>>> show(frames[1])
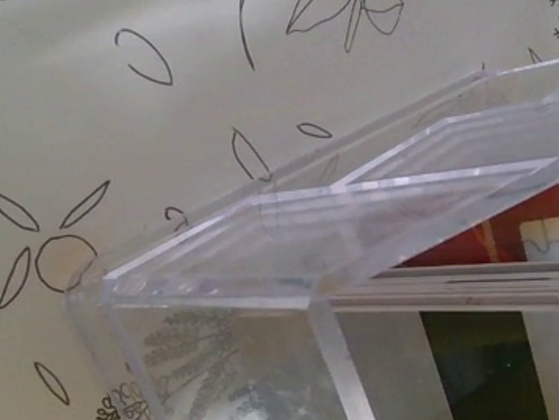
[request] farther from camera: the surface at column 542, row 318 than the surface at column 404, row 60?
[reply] Nope
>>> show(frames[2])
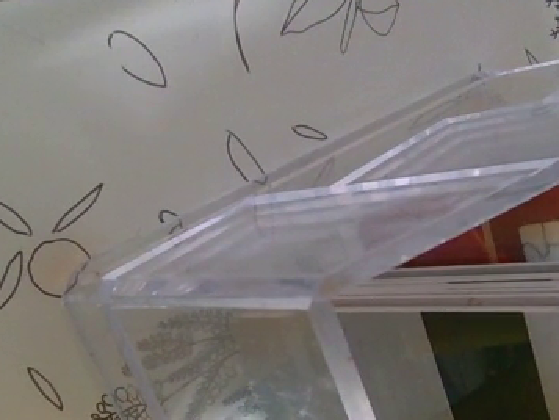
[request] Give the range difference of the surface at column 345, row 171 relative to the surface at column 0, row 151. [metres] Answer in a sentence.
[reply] The depth offset of the surface at column 345, row 171 relative to the surface at column 0, row 151 is 0.021m.
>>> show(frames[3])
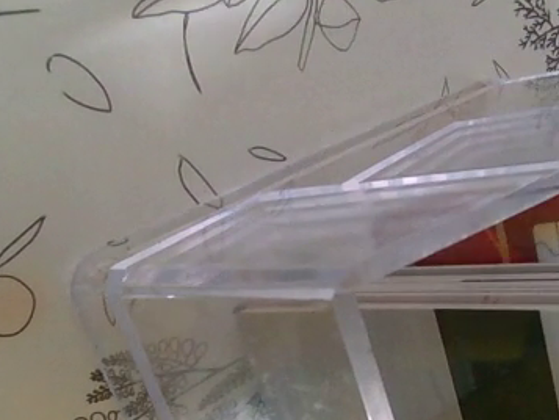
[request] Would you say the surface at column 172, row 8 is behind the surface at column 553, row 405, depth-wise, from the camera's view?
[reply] Yep
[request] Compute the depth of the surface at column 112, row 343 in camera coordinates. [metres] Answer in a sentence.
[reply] The camera is separated from the surface at column 112, row 343 by 0.094m.
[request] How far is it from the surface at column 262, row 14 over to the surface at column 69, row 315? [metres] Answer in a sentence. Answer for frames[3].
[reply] The distance from the surface at column 262, row 14 to the surface at column 69, row 315 is 0.058m.
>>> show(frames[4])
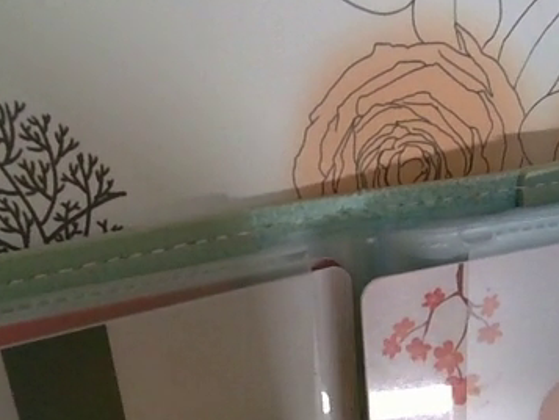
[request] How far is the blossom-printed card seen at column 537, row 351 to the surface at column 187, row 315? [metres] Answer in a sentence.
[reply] Measured in 3D, the distance from the blossom-printed card seen at column 537, row 351 to the surface at column 187, row 315 is 0.054m.
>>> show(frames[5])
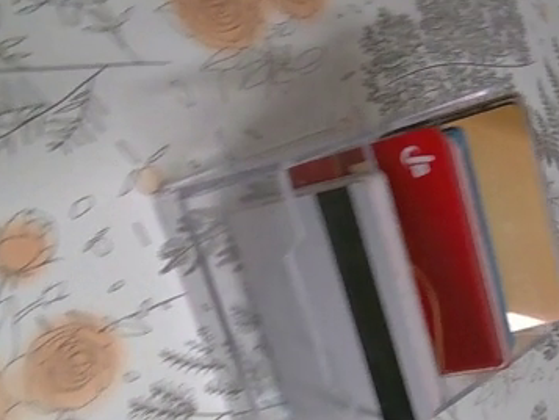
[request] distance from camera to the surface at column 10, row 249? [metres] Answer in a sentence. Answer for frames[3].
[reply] The distance between the camera and the surface at column 10, row 249 comes out to 0.086m.
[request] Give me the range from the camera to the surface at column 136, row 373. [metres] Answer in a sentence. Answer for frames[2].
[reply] Along the camera's viewing axis, the surface at column 136, row 373 is 0.097m out.
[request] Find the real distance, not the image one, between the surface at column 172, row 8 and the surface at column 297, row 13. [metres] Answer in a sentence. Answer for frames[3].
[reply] The distance from the surface at column 172, row 8 to the surface at column 297, row 13 is 0.023m.
